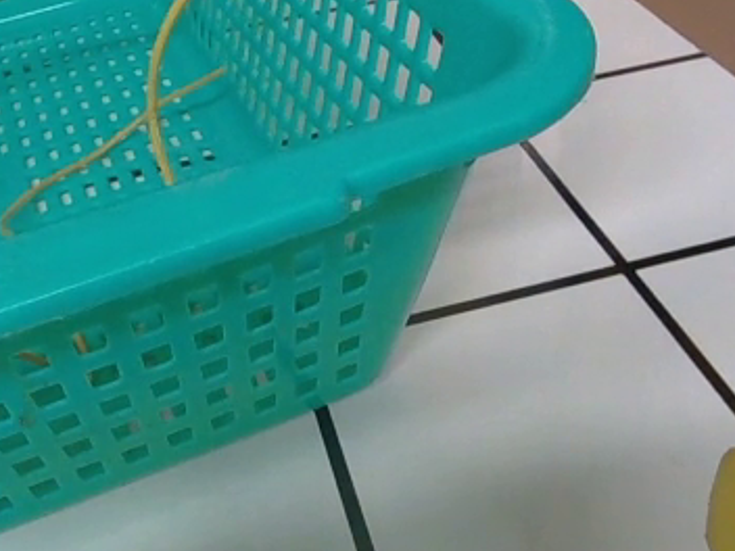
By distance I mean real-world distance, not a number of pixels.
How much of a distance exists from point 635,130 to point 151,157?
0.177 m

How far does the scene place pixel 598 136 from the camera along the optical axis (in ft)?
0.998

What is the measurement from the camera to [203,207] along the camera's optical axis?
0.388 ft

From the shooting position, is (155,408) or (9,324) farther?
(155,408)

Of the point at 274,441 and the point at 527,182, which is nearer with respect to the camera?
the point at 274,441

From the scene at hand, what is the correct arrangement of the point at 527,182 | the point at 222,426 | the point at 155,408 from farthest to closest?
the point at 527,182 → the point at 222,426 → the point at 155,408

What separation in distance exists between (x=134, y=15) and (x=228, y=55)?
0.101 metres

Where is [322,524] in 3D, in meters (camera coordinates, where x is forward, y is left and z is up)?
(0.198, 0.011, -0.058)

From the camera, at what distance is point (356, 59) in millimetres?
217

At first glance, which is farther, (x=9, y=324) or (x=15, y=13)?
(x=15, y=13)

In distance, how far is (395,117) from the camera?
0.431ft

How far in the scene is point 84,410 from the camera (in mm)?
161

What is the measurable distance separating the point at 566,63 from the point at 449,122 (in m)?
0.026

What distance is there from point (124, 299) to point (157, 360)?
0.088 feet

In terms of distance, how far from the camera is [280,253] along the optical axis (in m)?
0.147

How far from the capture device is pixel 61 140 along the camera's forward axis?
310mm

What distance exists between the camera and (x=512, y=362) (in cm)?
23.1

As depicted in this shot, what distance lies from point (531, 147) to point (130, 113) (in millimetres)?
156

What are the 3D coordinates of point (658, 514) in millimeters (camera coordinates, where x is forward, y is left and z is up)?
(198, -65, -53)

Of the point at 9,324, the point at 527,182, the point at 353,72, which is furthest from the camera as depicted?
the point at 527,182

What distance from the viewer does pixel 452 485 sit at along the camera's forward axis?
0.205 metres

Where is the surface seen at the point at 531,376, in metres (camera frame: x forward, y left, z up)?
(0.227, -0.043, -0.026)

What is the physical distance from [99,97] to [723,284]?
0.242m
